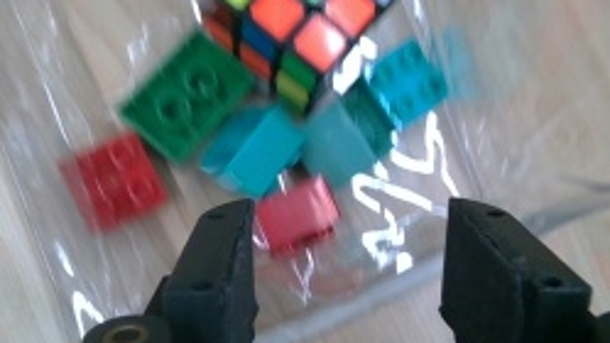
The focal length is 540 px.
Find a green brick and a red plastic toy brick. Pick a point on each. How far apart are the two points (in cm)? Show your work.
Green brick: pixel (199, 86), depth: about 21.5 cm
Red plastic toy brick: pixel (113, 182), depth: about 20.7 cm
Difference across the image: about 5.0 cm
Depth difference = 21.5 - 20.7 = 0.8 cm
Straight-line distance = sqrt(difference across the image^2 + depth difference^2) = sqrt(5.0^2 + 0.8^2) = 5.1 cm
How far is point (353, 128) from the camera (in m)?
0.218
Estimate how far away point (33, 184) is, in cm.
21.9
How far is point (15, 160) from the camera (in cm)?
21.8
